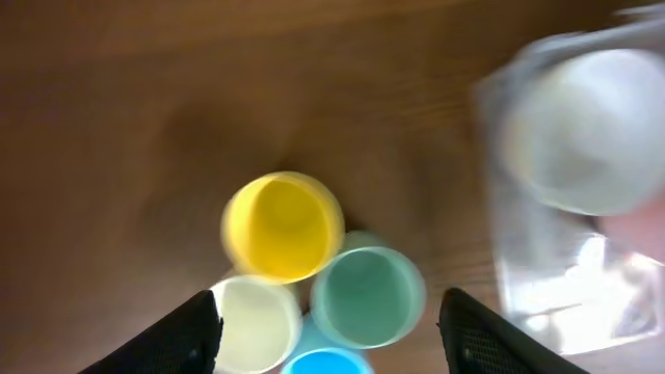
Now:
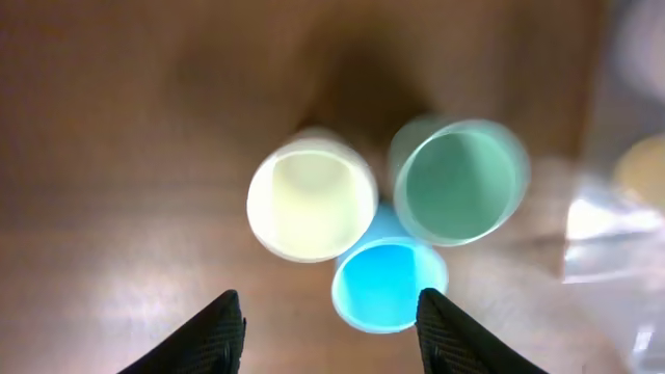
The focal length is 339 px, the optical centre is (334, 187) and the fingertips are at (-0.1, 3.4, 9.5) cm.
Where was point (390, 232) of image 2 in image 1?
[318, 344]
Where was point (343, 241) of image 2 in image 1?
[276, 356]
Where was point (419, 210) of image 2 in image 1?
[341, 319]
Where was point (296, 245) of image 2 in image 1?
[234, 361]
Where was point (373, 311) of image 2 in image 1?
out of view
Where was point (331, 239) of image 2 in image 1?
[263, 353]
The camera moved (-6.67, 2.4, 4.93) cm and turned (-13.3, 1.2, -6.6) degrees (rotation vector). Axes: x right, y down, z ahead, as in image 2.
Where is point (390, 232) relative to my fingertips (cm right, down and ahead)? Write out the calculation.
Match in image 1: (318, 344)
Lens distortion: small
With the camera's turn undone = (318, 344) rotated by (13.3, -1.2, 6.6) degrees = (300, 254)
Parallax in x = 300 − 390 = -90 px
Pixels from centre = 300 − 334 = -34 px
Depth = (focal length × move right − pixels from centre × move ahead) ÷ parallax = (339 × (-6.67) − (-34) × 4.93) ÷ (-90) = (-2261.13 − (-167.62)) ÷ (-90) = -2093.51 ÷ (-90) = 23.3 cm
Right of the camera = (x − centre x) × depth ÷ focal length = (390 − 334) × 23.3 ÷ 339 = 3.8 cm
Down from the camera = (y − centre y) × depth ÷ focal length = (232 − 187) × 23.3 ÷ 339 = 3.1 cm
Offset = (right, down, depth) − fingertips = (3.8, 3.1, 23.3) − (-0.1, 3.4, 9.5) = (3.9, -0.3, 13.8) cm
Between the fingers? no
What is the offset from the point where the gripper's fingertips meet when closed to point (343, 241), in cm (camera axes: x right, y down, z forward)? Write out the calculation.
Match in image 1: (276, 356)
Lens distortion: small
With the camera's turn undone = (276, 356) rotated by (13.3, -1.2, 6.6) degrees = (260, 260)
Parallax in x = 260 − 343 = -83 px
Pixels from centre = 260 − 334 = -74 px
Depth = (focal length × move right − pixels from centre × move ahead) ÷ parallax = (339 × (-6.67) − (-74) × 4.93) ÷ (-83) = (-2261.13 − (-364.82)) ÷ (-83) = -1896.31 ÷ (-83) = 22.8 cm
Right of the camera = (x − centre x) × depth ÷ focal length = (343 − 334) × 22.8 ÷ 339 = 0.6 cm
Down from the camera = (y − centre y) × depth ÷ focal length = (241 − 187) × 22.8 ÷ 339 = 3.6 cm
Offset = (right, down, depth) − fingertips = (0.6, 3.6, 22.8) − (-0.1, 3.4, 9.5) = (0.7, 0.2, 13.3) cm
Between the fingers? no
